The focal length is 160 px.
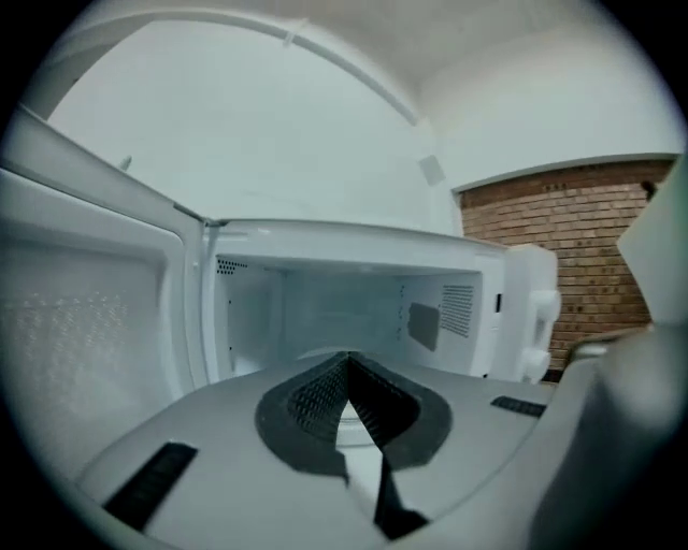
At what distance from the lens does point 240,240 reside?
0.445ft

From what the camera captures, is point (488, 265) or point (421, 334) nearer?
point (488, 265)

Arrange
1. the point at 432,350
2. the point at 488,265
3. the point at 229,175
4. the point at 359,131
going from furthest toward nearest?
1. the point at 359,131
2. the point at 229,175
3. the point at 432,350
4. the point at 488,265

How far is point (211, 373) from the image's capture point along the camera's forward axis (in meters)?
0.127

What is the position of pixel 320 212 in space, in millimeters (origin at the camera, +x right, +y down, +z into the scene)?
(-94, -237, 593)

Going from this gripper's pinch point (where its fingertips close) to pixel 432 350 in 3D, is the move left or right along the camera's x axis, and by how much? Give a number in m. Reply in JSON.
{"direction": "right", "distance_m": 0.129}

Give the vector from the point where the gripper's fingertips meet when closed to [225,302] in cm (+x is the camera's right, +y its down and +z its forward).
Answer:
(-14.1, -2.2, 4.4)

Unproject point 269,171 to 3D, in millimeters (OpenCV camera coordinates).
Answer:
(-262, -355, 474)

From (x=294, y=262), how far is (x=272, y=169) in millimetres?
516

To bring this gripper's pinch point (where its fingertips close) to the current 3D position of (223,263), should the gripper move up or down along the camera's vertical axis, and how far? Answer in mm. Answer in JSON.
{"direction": "up", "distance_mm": 64}

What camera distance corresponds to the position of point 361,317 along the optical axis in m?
0.391

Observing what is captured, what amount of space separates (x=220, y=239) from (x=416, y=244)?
0.188m

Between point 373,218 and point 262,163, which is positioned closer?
point 262,163

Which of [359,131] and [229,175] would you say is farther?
[359,131]

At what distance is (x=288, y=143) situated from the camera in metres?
0.507

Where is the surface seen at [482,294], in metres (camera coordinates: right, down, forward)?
(0.156, 0.024, 0.152)

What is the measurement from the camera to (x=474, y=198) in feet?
3.554

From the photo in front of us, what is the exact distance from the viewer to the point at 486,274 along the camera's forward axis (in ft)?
0.495

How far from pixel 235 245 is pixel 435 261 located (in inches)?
7.63

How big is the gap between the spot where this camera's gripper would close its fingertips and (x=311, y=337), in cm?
30.0

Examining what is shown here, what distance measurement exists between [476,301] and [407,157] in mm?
1282

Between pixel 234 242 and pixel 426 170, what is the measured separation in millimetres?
1519

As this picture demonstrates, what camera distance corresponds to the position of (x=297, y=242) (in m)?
0.140

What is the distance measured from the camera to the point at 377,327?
0.387m

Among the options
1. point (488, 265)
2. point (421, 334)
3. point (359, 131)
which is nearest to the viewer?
point (488, 265)

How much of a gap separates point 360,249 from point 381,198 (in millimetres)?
780

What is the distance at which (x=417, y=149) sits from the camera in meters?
1.114
